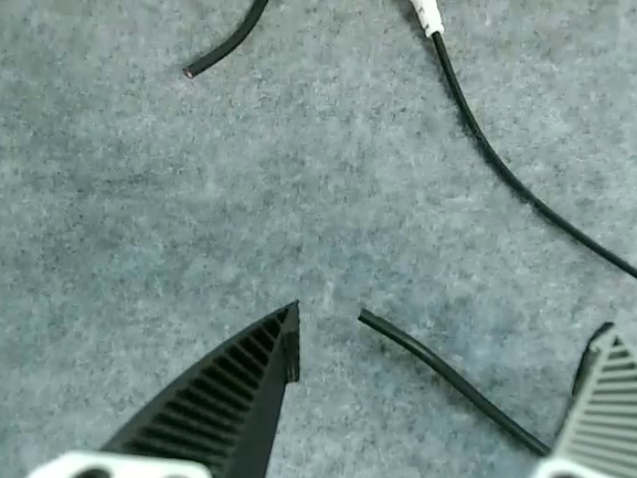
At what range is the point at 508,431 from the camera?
0.597ft

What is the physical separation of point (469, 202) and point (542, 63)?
0.066 meters

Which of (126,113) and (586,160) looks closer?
(586,160)

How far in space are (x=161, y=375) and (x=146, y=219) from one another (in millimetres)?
65

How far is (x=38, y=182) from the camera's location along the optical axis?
22.1 centimetres

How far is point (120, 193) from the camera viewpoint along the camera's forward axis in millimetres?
216

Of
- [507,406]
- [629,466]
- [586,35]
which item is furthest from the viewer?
[586,35]

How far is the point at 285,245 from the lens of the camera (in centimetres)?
20.4

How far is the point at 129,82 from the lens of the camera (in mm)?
224

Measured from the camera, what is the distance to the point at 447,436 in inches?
7.32

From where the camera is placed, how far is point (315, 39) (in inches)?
8.60

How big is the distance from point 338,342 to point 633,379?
0.377 ft

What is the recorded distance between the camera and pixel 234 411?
9.3cm

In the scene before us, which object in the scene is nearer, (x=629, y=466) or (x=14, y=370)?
(x=629, y=466)

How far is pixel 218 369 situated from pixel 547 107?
17.1cm

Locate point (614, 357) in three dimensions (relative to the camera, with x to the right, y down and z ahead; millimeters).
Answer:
(59, 24, 99)

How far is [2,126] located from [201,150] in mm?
93

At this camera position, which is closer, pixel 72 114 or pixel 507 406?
pixel 507 406

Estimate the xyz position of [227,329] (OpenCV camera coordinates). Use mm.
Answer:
(-36, 36, 200)

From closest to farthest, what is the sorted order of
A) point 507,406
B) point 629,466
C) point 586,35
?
point 629,466, point 507,406, point 586,35

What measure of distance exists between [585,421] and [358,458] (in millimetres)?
119

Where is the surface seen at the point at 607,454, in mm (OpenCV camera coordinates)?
(46, 34, 79)

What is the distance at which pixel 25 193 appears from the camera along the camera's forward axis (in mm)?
221
